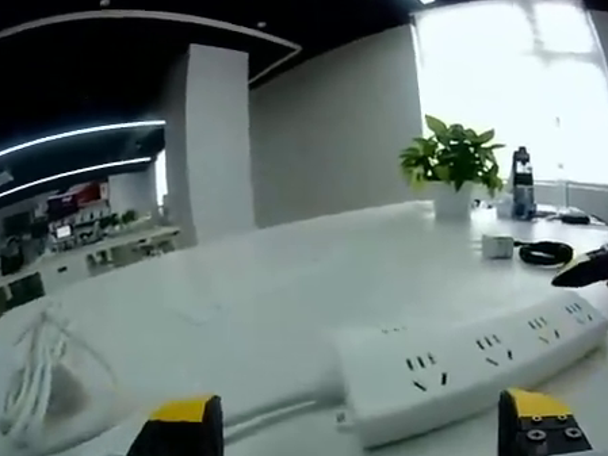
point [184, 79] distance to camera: 259.7 cm
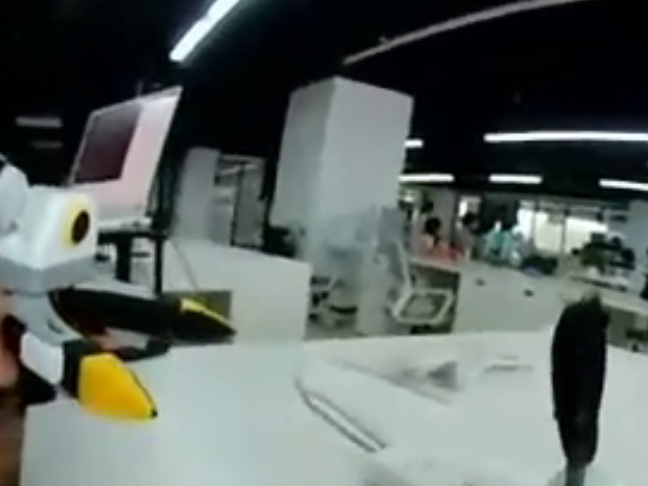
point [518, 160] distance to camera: 514.5 cm
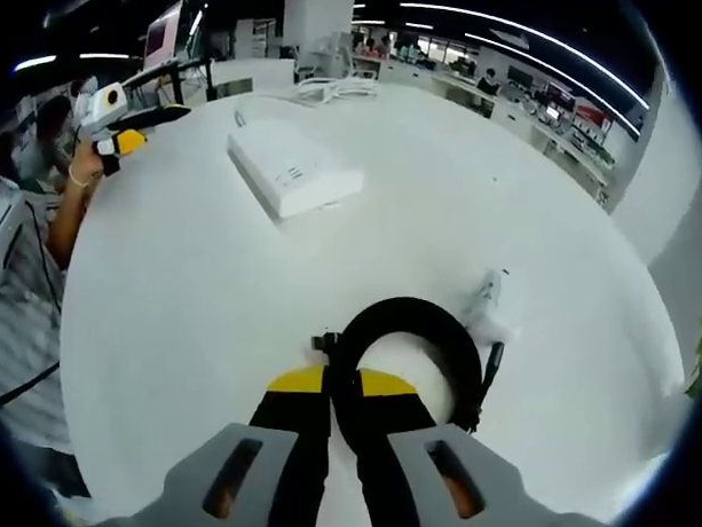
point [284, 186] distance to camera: 21.8 cm
